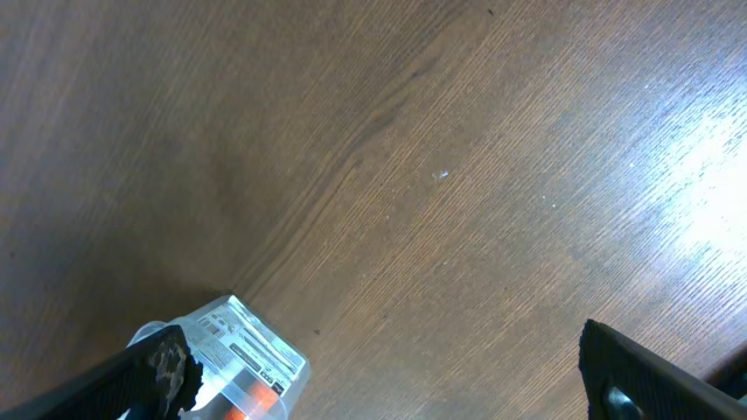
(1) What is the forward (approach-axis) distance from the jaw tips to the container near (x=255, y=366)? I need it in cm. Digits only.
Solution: 14.5
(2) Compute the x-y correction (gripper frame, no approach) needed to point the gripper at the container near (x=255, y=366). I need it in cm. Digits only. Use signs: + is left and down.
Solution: 9.1, 16.4
